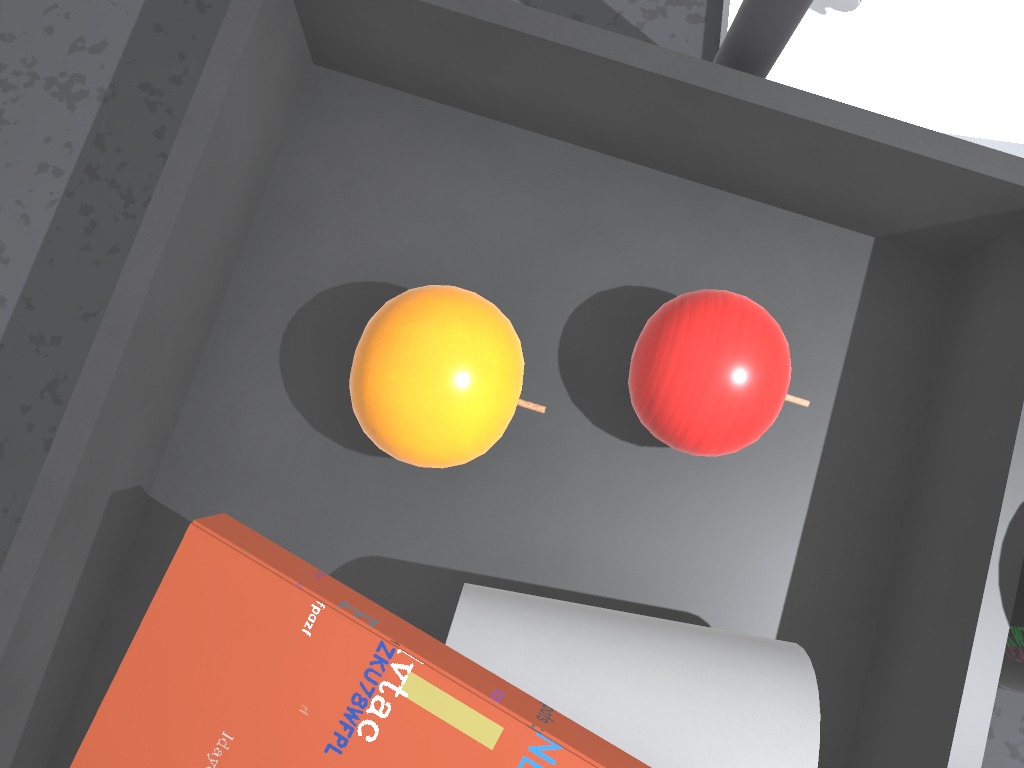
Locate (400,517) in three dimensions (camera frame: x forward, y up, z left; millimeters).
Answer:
(368, -51, 43)

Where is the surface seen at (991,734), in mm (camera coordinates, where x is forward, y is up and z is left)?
(366, -134, -183)

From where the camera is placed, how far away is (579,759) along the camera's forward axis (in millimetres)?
254

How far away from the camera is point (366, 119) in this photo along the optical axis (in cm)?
39.6

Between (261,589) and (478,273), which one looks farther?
(478,273)

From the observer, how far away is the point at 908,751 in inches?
12.44

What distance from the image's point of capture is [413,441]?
1.056ft

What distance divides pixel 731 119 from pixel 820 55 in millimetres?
88

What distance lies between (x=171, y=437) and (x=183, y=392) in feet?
0.060

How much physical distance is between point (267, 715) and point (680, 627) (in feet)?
0.427

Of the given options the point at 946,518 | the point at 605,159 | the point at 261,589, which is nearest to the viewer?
the point at 261,589

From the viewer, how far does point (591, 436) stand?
37.7cm

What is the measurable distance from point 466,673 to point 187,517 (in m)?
0.149

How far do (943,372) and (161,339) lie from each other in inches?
11.61

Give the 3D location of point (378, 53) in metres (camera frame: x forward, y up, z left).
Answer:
(0.374, 0.129, 0.052)

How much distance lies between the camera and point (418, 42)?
35.6cm

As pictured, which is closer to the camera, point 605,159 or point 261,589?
point 261,589

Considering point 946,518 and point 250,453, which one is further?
point 250,453

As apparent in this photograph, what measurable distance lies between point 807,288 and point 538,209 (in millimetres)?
114

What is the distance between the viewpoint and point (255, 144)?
36.1 centimetres

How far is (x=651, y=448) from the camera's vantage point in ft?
1.236

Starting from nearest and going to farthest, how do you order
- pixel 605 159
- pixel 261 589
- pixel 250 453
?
pixel 261 589 < pixel 250 453 < pixel 605 159

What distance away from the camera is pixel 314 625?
269mm
